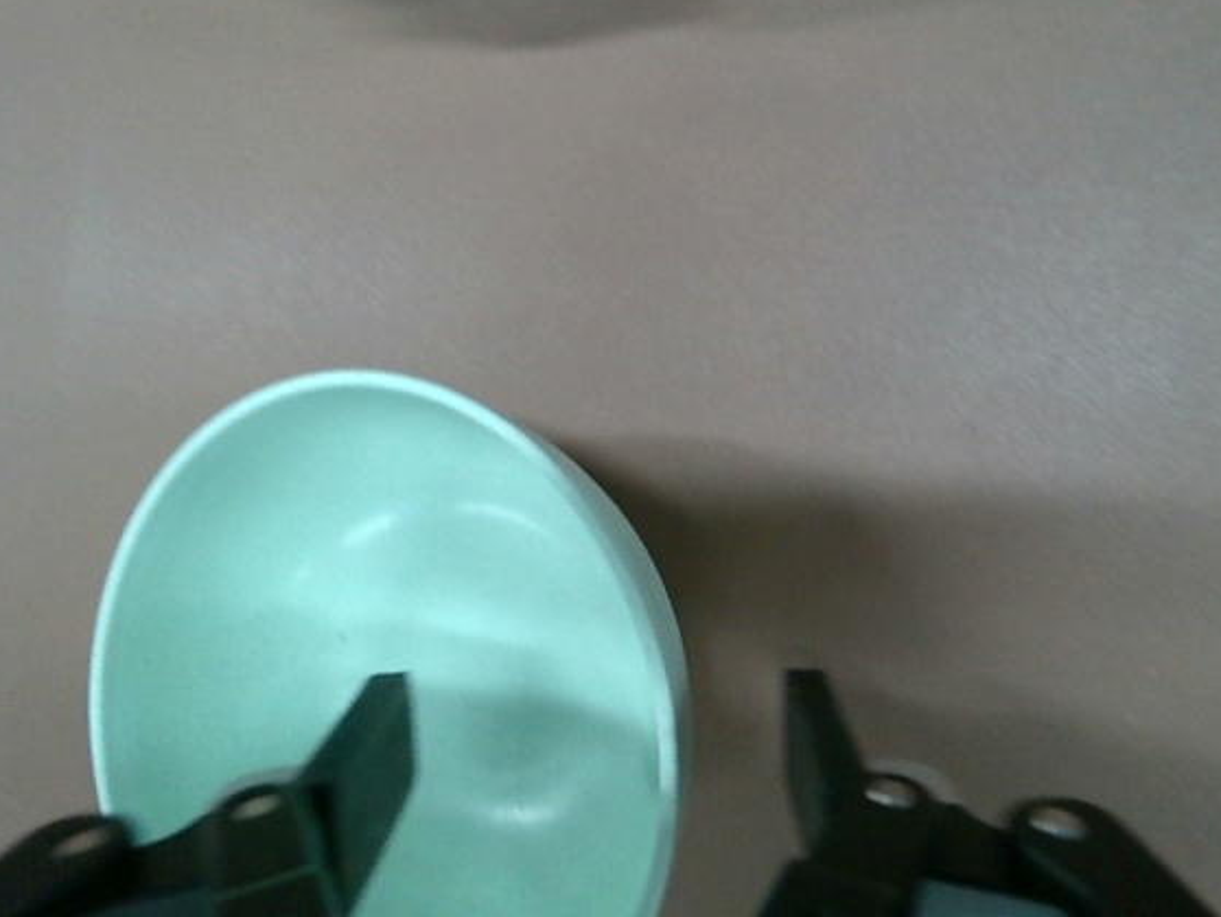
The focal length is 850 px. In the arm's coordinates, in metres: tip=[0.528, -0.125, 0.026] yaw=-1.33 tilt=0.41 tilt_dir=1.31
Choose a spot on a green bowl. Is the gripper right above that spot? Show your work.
Green bowl: at (357, 524)
Spot straight below the gripper: (638, 676)
Error right in the image ≈ -0.072 m
Error up in the image ≈ 0.032 m
Image right, in the arm's axes = (cos(yaw), sin(yaw)) = (cos(-1.33), sin(-1.33)) = (0.238, -0.971)
Image up, in the arm's axes = (-sin(yaw), cos(yaw)) = (0.971, 0.238)
Move = error right · image right + error up · image up = -0.072 · (0.238, -0.971) + 0.032 · (0.971, 0.238) = (0.014, 0.078) m
Target = tip + move = (0.528, -0.125) + (0.014, 0.078) = (0.542, -0.047) m
Length of the move = √(0.014² + 0.078²) = 0.079 m
Lined up (within 0.02 m)? 0.079 ≥ 0.02, so no
